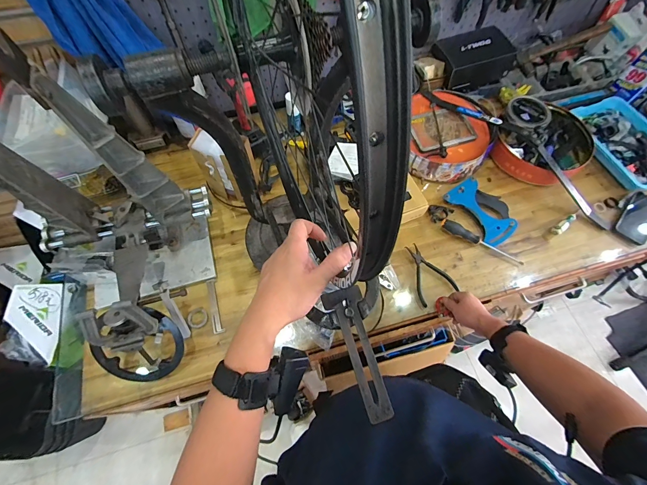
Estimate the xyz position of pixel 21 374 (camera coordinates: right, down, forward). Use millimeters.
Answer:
(-1166, 508, 1181)

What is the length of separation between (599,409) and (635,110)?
3.698ft

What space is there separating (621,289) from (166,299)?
215.8 centimetres

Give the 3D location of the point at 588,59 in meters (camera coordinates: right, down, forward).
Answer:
(0.913, -0.628, 1.055)

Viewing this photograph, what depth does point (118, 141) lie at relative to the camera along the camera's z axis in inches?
20.15

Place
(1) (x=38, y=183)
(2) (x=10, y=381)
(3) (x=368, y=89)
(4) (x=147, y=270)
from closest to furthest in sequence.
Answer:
(3) (x=368, y=89)
(1) (x=38, y=183)
(4) (x=147, y=270)
(2) (x=10, y=381)

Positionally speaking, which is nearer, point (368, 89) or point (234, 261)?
point (368, 89)

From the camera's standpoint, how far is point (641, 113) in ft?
3.304

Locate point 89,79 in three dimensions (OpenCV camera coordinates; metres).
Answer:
(-0.230, -0.160, 0.301)

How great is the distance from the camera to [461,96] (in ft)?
3.130

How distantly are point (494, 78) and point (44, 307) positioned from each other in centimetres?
172.4

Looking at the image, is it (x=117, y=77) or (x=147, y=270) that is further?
(x=147, y=270)

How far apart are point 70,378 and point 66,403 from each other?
0.051m

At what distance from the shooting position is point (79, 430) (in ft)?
3.681

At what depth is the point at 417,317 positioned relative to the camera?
74.2 cm

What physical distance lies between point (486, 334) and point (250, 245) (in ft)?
1.851

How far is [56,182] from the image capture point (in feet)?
1.948

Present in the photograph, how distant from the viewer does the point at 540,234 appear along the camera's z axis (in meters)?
0.853

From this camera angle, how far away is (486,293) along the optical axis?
780 mm

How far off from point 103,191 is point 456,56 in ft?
3.608

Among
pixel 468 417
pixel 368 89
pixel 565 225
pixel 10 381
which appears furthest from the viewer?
pixel 10 381

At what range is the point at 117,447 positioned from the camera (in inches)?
51.50

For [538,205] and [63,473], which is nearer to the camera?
[538,205]
